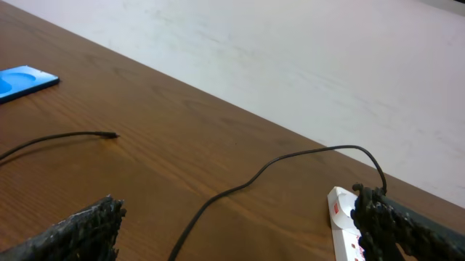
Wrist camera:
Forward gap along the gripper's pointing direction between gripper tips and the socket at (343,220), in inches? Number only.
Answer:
6.8
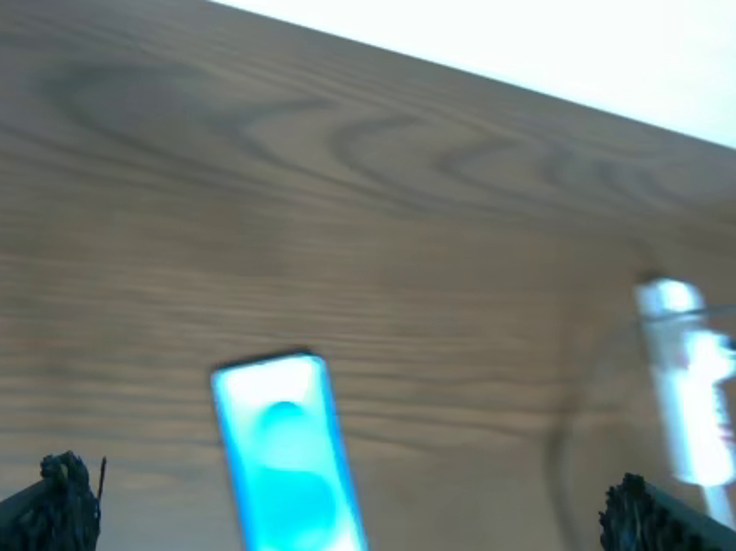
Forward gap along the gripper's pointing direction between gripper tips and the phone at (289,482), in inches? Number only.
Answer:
8.2
